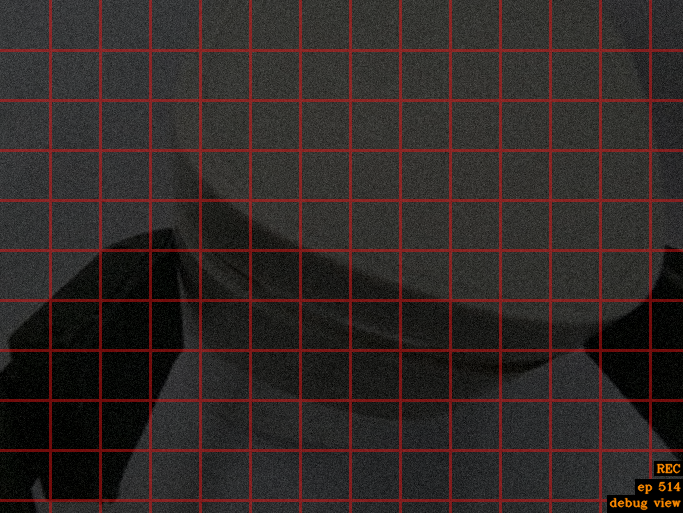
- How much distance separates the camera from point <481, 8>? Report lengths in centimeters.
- 8.9 cm.
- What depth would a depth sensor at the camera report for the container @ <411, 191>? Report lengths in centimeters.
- 6.9 cm.
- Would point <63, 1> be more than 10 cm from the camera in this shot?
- Yes.
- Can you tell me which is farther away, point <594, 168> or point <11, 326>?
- Point <11, 326>.
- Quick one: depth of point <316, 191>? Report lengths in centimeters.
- 6.6 cm.
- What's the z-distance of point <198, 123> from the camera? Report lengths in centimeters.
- 6.7 cm.
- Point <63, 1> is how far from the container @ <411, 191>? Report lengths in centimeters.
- 22.0 cm.
